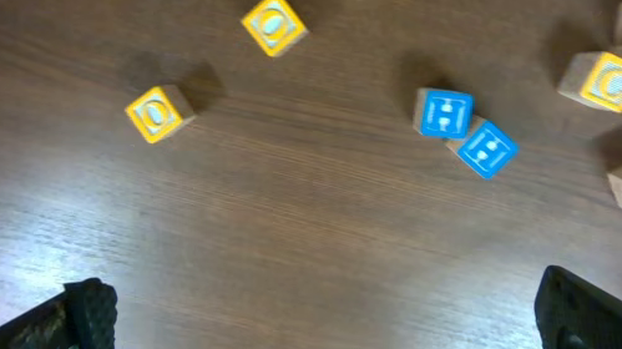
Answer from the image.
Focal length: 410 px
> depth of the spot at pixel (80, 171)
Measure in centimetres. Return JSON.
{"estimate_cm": 33.3}
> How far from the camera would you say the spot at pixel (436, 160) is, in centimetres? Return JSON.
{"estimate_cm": 30.6}
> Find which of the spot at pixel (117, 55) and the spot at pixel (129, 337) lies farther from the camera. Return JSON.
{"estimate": "spot at pixel (129, 337)"}
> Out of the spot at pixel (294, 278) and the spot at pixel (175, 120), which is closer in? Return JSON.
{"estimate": "spot at pixel (175, 120)"}
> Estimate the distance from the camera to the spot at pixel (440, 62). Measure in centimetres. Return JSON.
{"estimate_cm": 28.7}
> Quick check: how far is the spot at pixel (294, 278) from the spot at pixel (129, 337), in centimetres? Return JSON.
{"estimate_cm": 16.6}
